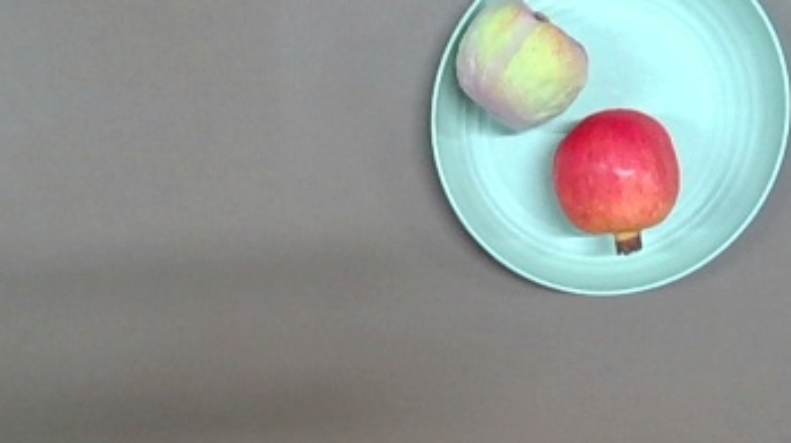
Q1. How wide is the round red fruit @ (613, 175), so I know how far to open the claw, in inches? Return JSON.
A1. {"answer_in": 3.0}

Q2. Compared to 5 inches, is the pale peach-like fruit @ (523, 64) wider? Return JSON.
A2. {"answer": false}

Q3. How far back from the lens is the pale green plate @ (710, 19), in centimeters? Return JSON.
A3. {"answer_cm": 54.3}

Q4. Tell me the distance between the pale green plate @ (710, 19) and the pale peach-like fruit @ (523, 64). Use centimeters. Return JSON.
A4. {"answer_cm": 13.3}

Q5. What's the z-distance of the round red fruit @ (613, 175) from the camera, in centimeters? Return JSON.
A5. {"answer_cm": 51.2}

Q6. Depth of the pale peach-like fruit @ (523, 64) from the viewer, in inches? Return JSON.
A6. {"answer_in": 20.0}

